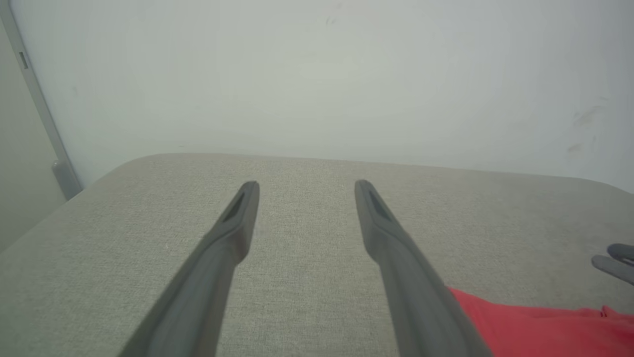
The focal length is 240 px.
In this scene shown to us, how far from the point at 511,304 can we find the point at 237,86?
62.2cm

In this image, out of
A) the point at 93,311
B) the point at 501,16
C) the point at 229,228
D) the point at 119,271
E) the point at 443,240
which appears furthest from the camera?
the point at 501,16

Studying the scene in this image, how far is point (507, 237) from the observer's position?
1.031 ft

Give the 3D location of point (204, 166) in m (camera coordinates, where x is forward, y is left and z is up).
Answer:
(0.440, 0.202, 0.005)

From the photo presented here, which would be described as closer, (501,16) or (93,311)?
(93,311)

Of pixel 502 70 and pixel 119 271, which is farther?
pixel 502 70

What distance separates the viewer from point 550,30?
1.746 feet

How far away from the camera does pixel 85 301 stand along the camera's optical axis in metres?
0.210

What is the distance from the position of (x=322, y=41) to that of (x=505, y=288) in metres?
0.536

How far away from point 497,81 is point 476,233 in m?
0.465

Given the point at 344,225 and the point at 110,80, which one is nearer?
the point at 344,225

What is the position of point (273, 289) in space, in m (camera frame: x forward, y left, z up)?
(0.231, 0.041, -0.115)

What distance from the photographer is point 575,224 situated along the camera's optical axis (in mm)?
350

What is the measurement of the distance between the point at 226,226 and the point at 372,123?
595 mm

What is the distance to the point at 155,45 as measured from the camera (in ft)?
1.785

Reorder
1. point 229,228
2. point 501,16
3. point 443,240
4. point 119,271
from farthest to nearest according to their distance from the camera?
point 501,16
point 443,240
point 119,271
point 229,228

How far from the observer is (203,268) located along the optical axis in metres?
0.066

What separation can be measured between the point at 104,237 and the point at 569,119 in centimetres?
102.4

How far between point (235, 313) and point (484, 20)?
27.85 inches

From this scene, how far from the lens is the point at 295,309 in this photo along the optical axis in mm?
217

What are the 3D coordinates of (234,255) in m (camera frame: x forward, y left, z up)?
(0.079, 0.027, -0.028)

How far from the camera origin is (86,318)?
197mm

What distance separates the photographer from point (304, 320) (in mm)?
210
